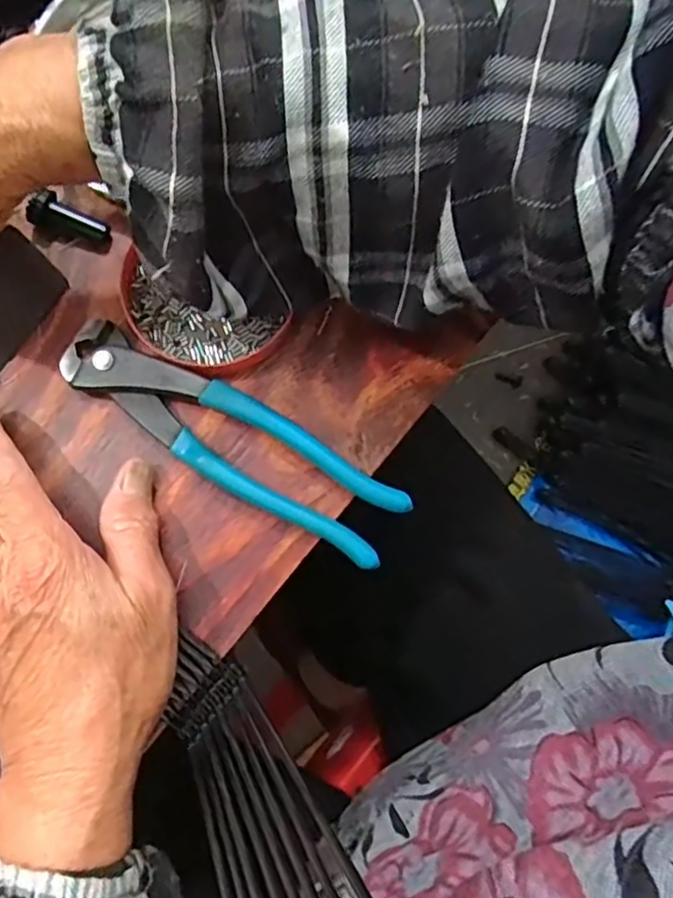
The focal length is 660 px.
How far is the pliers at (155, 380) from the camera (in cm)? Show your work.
Opposite edges: (59, 362), (379, 560)
Actual size parallel to the image plane ~ 16.8 cm
Size in pixels = sqrt((379 - 59)**2 + (560 - 362)**2) = 376 px
Distance = focal length * actual size / size in pixels = 660 * 16.8 / 376 = 29.5 cm
